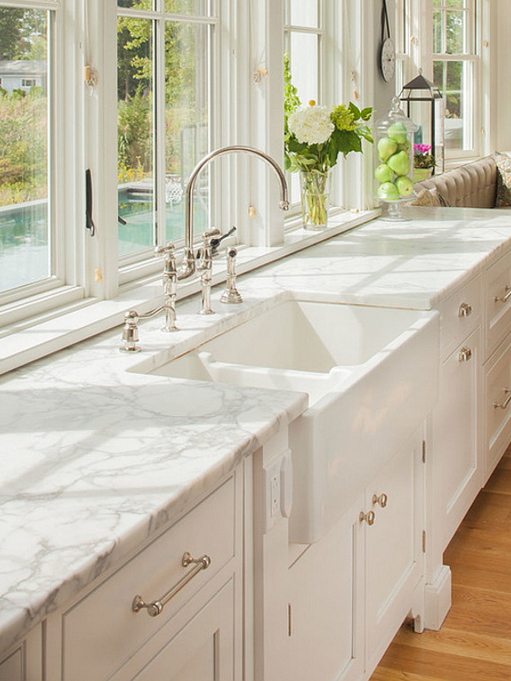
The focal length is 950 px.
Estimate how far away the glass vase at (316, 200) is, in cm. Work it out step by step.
Endpoints: (314, 171), (314, 230)
Actual size ≈ 21.6 cm
Size in the image = 230 − 171 = 59 px
Distance from the camera = focal length × actual size / size in the image = 950 × 21.6 / 59 = 347.8 cm
